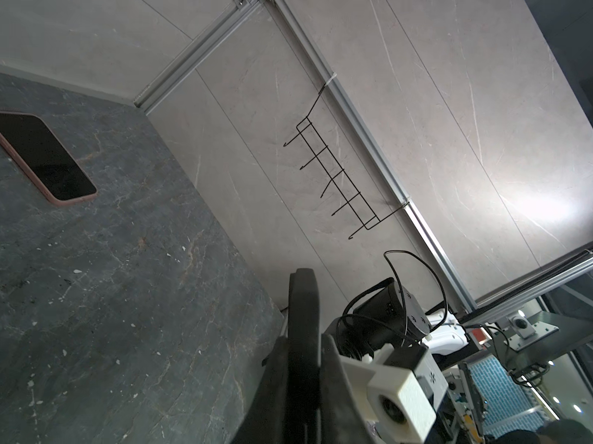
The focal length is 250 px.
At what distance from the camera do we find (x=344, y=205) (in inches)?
28.52

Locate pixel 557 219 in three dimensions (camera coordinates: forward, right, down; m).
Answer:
(0.634, 0.689, -0.005)

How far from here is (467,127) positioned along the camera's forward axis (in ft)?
2.055

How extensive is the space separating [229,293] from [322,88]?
0.555m

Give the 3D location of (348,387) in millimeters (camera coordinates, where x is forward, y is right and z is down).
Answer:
(69, 14, 42)

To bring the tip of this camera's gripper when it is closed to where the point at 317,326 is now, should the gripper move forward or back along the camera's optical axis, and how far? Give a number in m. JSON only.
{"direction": "back", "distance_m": 0.021}

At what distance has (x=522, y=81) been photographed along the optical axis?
1.912 ft

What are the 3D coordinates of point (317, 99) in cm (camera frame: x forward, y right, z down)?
(67.7, 6.0, -32.0)

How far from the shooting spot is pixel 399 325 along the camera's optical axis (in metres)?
0.249

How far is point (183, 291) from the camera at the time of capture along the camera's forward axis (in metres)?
0.499

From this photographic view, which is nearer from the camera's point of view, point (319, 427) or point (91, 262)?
point (319, 427)

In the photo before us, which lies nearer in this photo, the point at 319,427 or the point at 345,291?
the point at 319,427

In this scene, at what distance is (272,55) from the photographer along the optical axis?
0.676 metres

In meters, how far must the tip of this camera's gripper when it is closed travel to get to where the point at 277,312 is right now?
0.692

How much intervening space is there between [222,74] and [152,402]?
0.725 m

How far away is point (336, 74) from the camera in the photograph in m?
0.655

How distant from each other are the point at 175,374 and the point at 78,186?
324 mm

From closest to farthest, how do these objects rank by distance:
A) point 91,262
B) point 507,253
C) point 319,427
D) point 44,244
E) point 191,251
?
point 319,427 → point 44,244 → point 91,262 → point 191,251 → point 507,253

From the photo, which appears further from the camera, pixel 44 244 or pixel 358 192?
pixel 358 192

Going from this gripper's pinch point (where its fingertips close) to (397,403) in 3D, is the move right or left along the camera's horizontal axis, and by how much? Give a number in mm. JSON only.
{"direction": "right", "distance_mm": 55}

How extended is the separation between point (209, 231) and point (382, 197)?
48.5cm

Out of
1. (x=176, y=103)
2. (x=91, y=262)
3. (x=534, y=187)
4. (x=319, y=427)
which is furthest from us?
(x=176, y=103)

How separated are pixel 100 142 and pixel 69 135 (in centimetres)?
5.5

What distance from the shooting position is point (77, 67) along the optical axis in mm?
532

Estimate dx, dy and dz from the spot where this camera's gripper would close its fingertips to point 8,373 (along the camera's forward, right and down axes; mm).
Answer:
(167, -290, 94)

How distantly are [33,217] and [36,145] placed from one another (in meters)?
0.120

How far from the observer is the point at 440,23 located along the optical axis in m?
0.589
